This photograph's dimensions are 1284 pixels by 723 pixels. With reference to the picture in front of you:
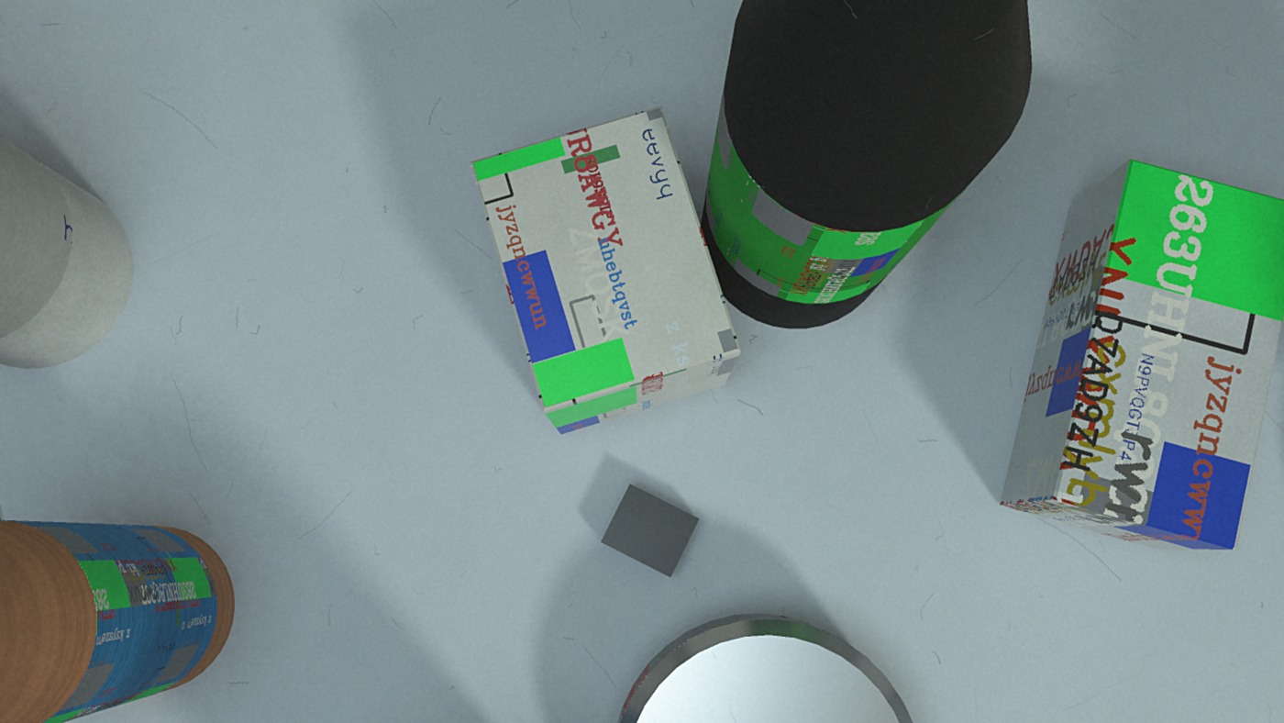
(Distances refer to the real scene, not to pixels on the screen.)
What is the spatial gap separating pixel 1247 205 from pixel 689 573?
0.618ft

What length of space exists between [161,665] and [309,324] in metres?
0.111

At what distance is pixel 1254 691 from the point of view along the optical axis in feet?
1.142

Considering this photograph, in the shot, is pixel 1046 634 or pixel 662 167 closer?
pixel 662 167

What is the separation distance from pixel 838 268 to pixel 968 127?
2.91 inches

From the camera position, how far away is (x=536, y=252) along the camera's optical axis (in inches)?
11.90

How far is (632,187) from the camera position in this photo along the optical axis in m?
0.305

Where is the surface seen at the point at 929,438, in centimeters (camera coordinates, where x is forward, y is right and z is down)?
(36.0, 8.8, 2.4)

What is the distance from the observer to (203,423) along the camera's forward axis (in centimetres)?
36.1

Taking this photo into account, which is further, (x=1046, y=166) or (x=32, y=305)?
(x=1046, y=166)

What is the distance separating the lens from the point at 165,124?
0.376 metres

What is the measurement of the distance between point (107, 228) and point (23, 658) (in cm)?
15.8

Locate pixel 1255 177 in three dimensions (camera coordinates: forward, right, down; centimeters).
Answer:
(37.2, 19.5, -5.8)

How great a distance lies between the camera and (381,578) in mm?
354

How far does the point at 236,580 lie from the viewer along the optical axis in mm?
354

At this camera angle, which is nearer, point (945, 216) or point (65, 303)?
point (65, 303)

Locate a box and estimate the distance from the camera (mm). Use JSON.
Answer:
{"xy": [607, 270], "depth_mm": 302}

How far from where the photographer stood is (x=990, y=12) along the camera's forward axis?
18.3 centimetres
